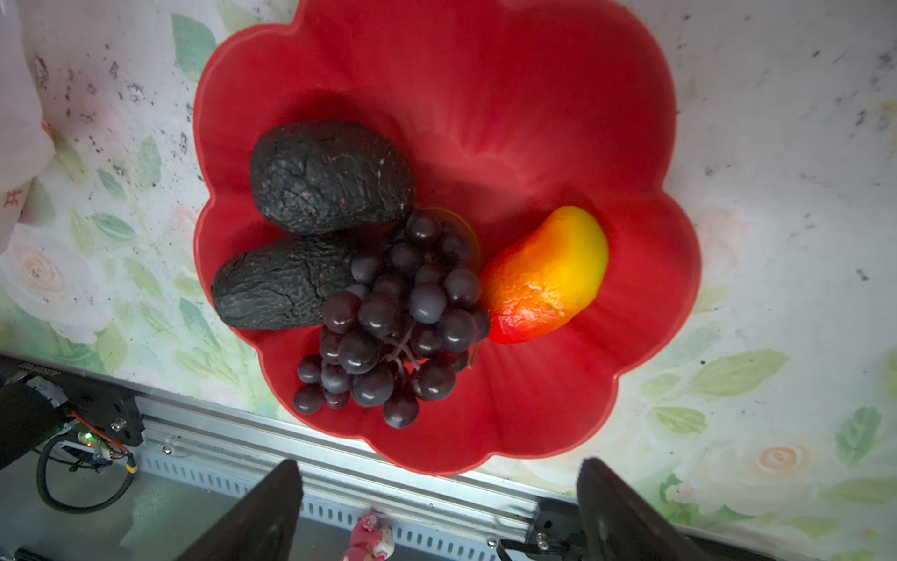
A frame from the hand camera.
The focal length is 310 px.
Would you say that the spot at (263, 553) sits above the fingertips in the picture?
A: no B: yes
A

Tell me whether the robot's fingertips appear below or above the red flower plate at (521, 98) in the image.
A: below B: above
A

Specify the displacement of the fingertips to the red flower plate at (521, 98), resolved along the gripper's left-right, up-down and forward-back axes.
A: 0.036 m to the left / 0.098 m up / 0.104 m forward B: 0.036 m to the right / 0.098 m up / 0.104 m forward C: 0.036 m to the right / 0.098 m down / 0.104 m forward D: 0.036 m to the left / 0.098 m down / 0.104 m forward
B

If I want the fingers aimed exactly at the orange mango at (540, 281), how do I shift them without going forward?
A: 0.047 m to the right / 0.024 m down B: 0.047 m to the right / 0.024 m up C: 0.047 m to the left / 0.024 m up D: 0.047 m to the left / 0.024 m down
B

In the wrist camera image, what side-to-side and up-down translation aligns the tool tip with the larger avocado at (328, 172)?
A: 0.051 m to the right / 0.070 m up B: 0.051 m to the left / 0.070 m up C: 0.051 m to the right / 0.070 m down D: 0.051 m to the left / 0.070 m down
B

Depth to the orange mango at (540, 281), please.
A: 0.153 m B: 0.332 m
A

